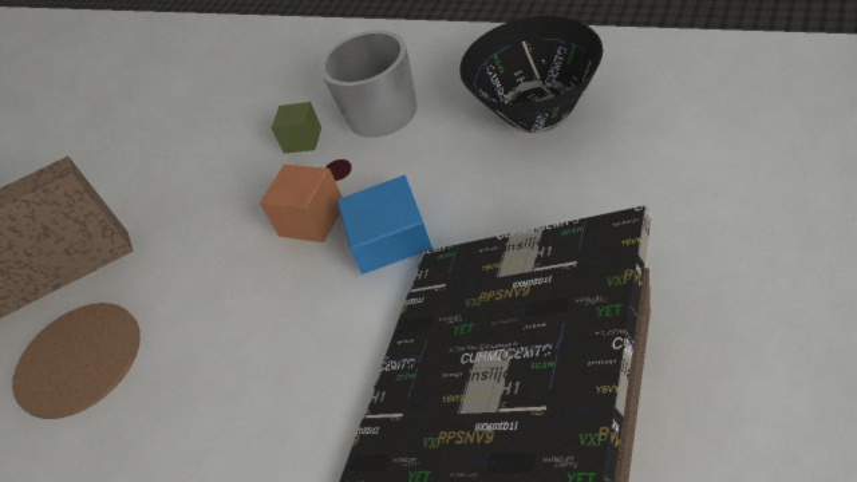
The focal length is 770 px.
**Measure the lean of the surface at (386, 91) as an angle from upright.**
about 4°

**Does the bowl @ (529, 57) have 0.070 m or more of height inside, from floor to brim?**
no

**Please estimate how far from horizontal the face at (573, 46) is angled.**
about 62°

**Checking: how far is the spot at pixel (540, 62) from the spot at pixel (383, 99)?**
about 0.125 m

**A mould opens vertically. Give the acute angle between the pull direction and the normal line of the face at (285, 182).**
about 0°

